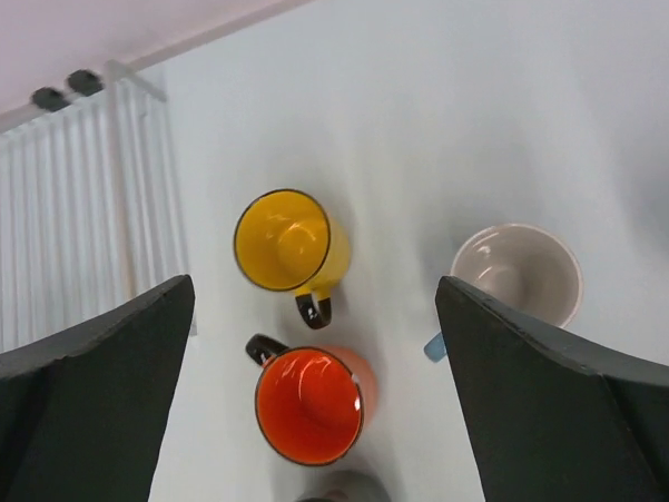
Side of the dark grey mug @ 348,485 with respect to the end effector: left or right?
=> right
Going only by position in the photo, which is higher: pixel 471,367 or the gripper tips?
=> The gripper tips
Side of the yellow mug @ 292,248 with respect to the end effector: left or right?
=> left
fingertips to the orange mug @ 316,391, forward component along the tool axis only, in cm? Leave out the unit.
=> 6.2
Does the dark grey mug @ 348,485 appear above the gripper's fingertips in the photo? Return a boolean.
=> False
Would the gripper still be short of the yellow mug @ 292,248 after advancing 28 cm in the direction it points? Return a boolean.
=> False
